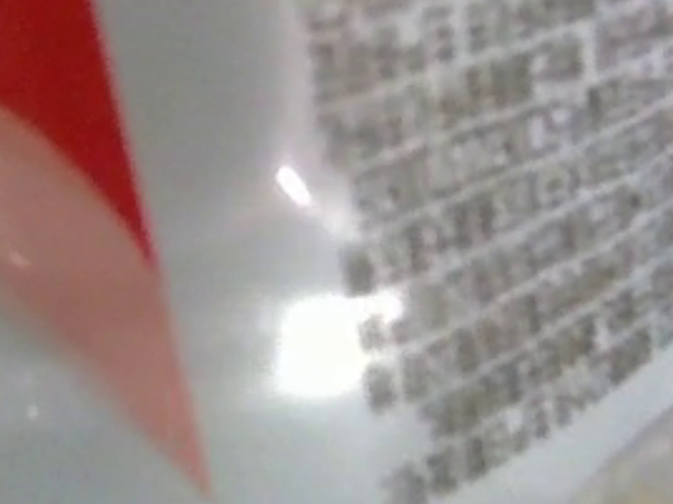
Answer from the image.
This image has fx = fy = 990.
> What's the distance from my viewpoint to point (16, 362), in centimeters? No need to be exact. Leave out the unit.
5
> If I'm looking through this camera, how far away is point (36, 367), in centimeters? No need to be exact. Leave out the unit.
5
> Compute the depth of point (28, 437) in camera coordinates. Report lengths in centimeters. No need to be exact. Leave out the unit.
5
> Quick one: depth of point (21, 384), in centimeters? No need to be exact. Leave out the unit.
5
